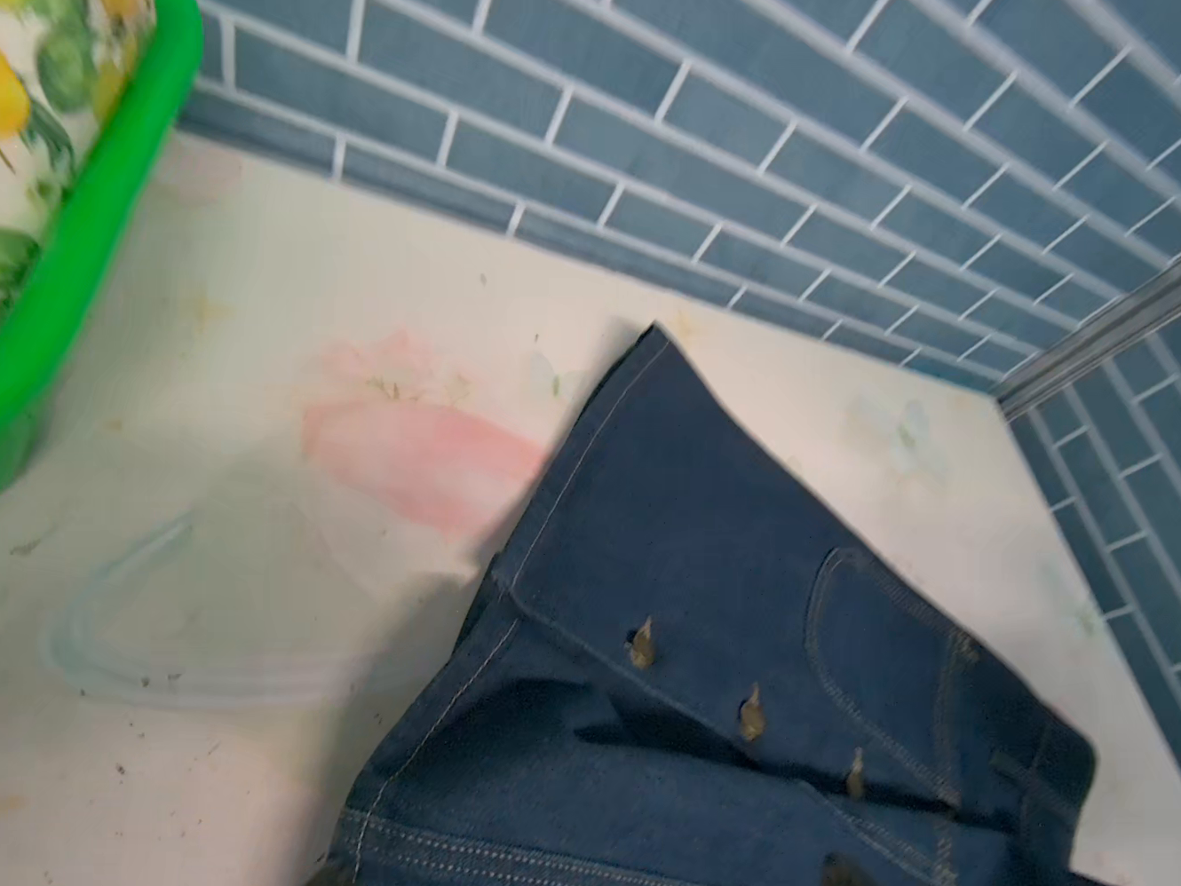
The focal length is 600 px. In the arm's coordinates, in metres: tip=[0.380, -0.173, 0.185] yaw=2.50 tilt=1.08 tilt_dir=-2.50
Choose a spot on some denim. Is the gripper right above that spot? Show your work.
Denim: pixel (583, 850)
Spot straight below the gripper: (399, 881)
Error right in the image ~ 0.067 m
Error up in the image ~ 0.010 m
Image right, in the arm's axes = (cos(yaw), sin(yaw)) = (cos(2.50), sin(2.50)) = (-0.801, 0.598)
Image up, in the arm's axes = (-sin(yaw), cos(yaw)) = (-0.598, -0.801)
Move = error right * image right + error up * image up = 0.067 * (-0.801, 0.598) + 0.010 * (-0.598, -0.801) = (-0.060, 0.032) m
Goal = tip + move = (0.380, -0.173) + (-0.060, 0.032) = (0.320, -0.141) m
Length of the move = sqrt((-0.060)**2 + 0.032**2) = 0.068 m
Lined up (within 0.02 m)? 0.068 >= 0.02, so no
